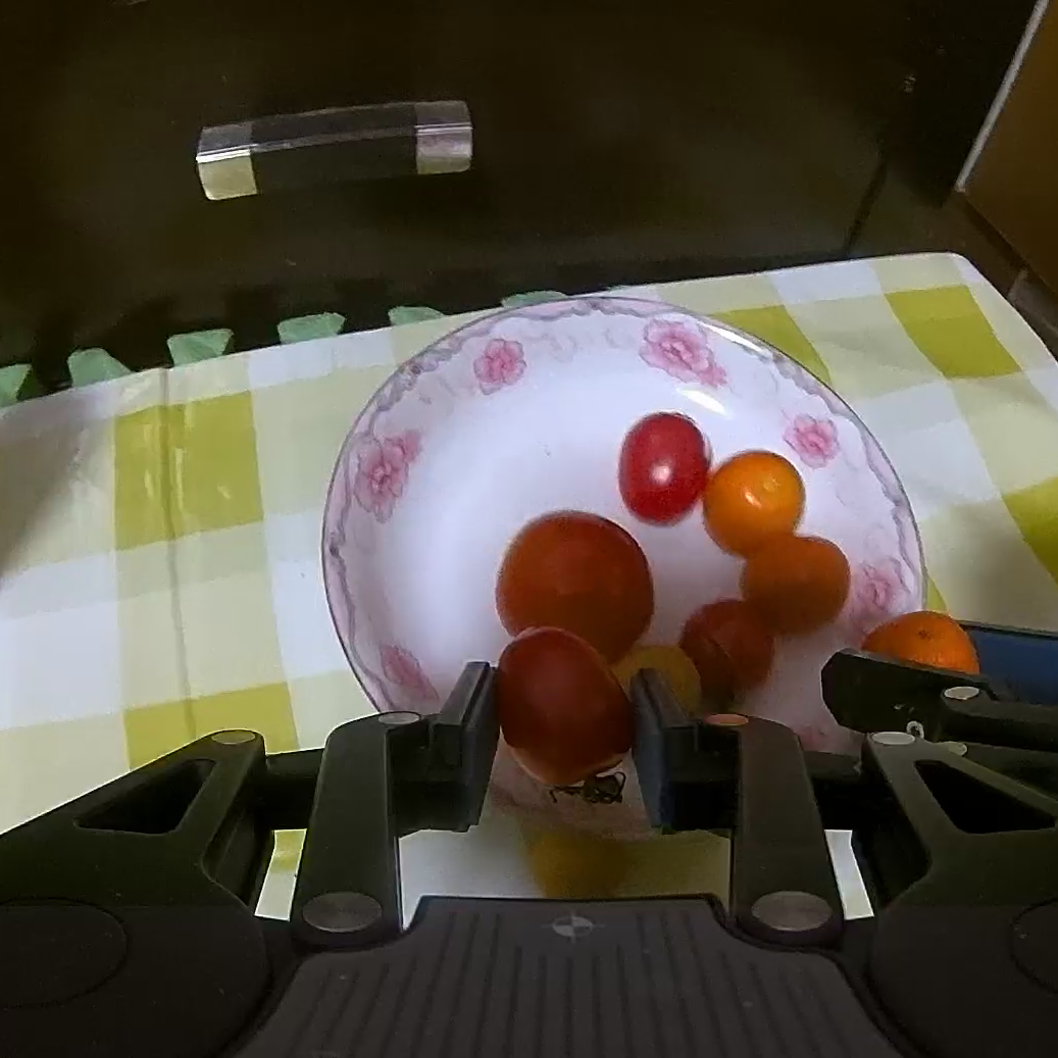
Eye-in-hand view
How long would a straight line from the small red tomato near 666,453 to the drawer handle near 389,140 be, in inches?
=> roughly 5.4 in
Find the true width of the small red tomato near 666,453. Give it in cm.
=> roughly 2.9 cm
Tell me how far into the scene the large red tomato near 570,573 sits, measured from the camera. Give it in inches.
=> roughly 8.0 in
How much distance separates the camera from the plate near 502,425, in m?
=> roughly 0.263 m
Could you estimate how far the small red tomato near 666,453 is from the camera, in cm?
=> roughly 24.1 cm
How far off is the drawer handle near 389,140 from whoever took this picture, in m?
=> roughly 0.221 m
